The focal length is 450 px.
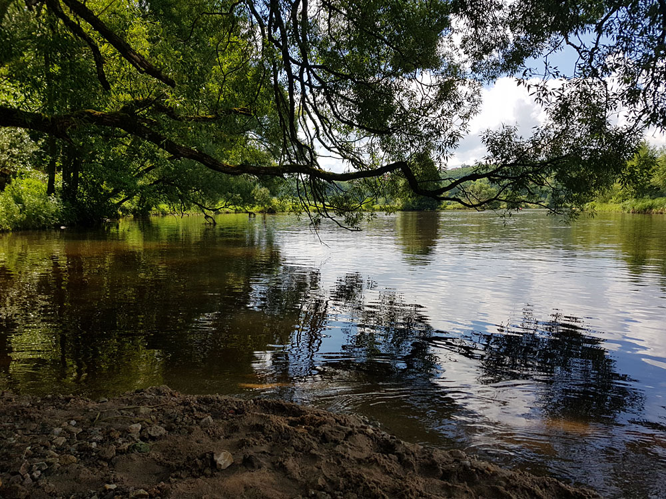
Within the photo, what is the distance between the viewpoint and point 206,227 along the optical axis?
137 ft

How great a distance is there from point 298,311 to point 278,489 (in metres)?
7.64

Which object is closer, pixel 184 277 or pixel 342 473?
pixel 342 473

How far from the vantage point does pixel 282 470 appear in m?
3.42

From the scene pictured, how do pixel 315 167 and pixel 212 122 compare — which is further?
pixel 212 122

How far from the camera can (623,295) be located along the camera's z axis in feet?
41.2

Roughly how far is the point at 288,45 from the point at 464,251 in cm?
1619

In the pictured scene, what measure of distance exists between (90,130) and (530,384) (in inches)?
540

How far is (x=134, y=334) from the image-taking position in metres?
8.62

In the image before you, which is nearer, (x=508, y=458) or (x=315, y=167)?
(x=508, y=458)

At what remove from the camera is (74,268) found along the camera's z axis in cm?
1606

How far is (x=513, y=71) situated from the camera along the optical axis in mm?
9188

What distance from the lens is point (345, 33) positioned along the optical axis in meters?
9.68

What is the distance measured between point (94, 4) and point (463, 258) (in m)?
19.8

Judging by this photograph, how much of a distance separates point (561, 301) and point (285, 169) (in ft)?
27.7

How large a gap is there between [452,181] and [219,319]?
5771 mm

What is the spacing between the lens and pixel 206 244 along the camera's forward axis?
26.1 m

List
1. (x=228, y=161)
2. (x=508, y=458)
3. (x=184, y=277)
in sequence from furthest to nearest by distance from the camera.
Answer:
(x=228, y=161)
(x=184, y=277)
(x=508, y=458)

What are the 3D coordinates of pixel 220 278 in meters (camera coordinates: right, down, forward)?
(-3.82, 0.98, 15.06)

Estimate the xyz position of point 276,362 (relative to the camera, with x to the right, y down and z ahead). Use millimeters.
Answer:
(-904, 1823, 7156)

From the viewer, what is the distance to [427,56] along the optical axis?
30.9 ft

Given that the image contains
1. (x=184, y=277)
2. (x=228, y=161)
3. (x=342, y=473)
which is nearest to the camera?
(x=342, y=473)

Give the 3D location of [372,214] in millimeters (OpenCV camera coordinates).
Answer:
(1127, -994, 12672)
